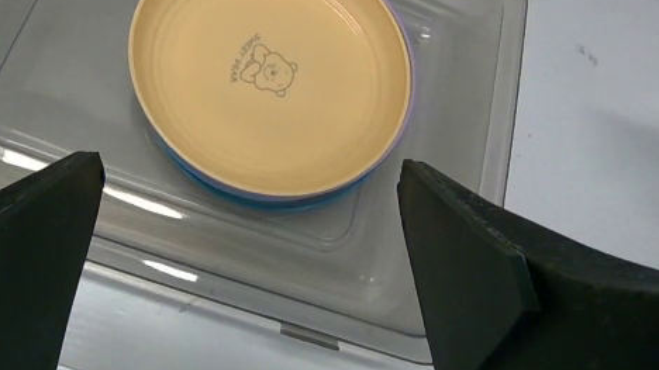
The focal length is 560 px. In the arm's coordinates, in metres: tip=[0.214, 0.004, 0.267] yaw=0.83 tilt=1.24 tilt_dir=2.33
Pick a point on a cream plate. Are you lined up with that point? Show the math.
Cream plate: at (271, 56)
Where the gripper would land if lowered straight down: (178, 256)
Offset right in the image ≈ 0.053 m
Offset up in the image ≈ 0.138 m
Image right, in the arm's axes = (cos(yaw), sin(yaw)) = (cos(0.83), sin(0.83)) = (0.675, 0.738)
Image up, in the arm's axes = (-sin(yaw), cos(yaw)) = (-0.738, 0.675)
Move = offset right · image right + offset up · image up = 0.053 · (0.675, 0.738) + 0.138 · (-0.738, 0.675) = (-0.066, 0.132) m
Goal = tip + move = (0.214, 0.004) + (-0.066, 0.132) = (0.148, 0.136) m
Length of the move = √((-0.066)² + 0.132²) = 0.148 m
Lined up (within 0.02 m)? 0.148 ≥ 0.02, so no
